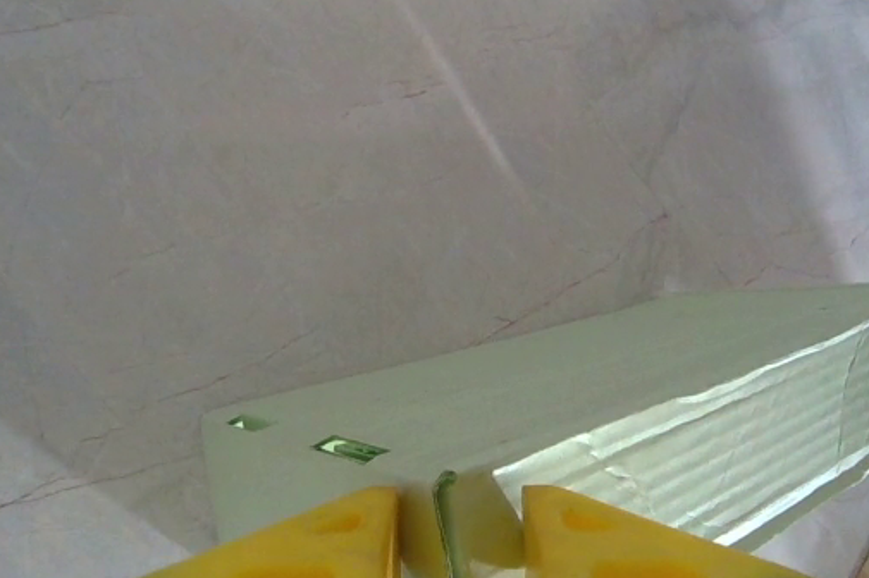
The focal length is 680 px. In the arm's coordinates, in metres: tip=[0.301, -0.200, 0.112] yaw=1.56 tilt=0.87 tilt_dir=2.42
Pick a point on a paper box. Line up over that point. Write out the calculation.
Paper box: pixel (713, 413)
Spot straight below the gripper: (458, 524)
Gap right in the image ≈ 0.055 m
Gap up in the image ≈ 0.013 m
Image right, in the arm's axes = (cos(yaw), sin(yaw)) = (cos(1.56), sin(1.56)) = (0.011, 1.000)
Image up, in the arm's axes = (-sin(yaw), cos(yaw)) = (-1.000, 0.011)
Move = gap right * image right + gap up * image up = 0.055 * (0.011, 1.000) + 0.013 * (-1.000, 0.011) = (-0.012, 0.055) m
Goal = tip + move = (0.301, -0.200) + (-0.012, 0.055) = (0.289, -0.145) m
Distance to move = sqrt((-0.012)^2 + 0.055^2) = 0.056 m
Lined up already (within 0.02 m)? 0.056 >= 0.02, so no
